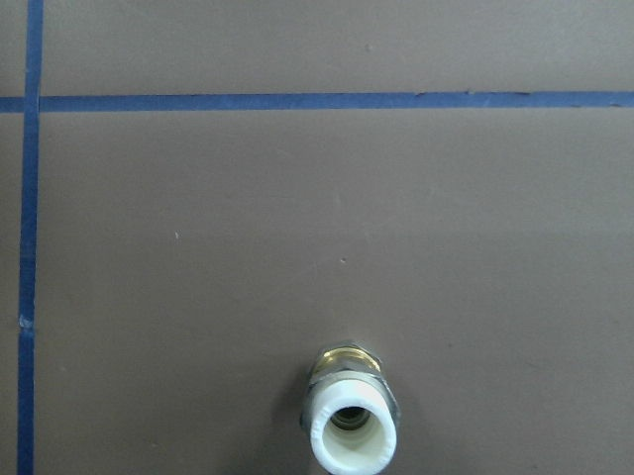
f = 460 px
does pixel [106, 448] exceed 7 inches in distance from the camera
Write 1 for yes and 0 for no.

1

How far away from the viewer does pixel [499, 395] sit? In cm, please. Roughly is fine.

27

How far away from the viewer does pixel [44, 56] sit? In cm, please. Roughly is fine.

29

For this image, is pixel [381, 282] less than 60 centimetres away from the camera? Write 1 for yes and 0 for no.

1

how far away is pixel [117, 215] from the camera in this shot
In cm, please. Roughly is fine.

28

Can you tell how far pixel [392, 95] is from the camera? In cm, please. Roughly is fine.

28

